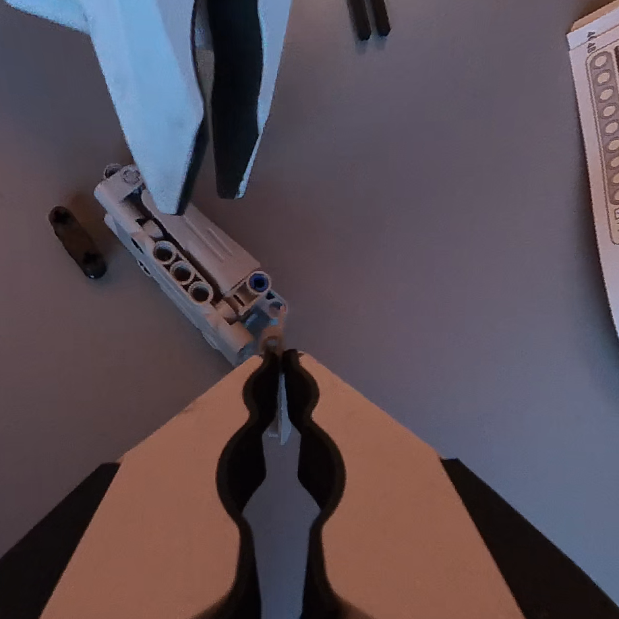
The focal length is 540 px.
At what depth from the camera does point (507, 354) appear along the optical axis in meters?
0.204

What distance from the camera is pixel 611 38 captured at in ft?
0.816

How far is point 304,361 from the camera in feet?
0.411

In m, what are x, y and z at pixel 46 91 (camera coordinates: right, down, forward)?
(-0.090, -0.071, 0.198)

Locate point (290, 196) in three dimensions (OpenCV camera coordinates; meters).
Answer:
(-0.007, -0.038, 0.206)

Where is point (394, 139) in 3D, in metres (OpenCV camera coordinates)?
(0.032, -0.062, 0.224)

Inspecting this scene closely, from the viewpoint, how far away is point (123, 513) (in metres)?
0.079

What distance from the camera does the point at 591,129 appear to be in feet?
0.791

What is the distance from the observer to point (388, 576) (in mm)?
70

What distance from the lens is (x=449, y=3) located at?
0.252m

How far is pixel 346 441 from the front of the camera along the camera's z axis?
0.098 m

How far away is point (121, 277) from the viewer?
0.181 m
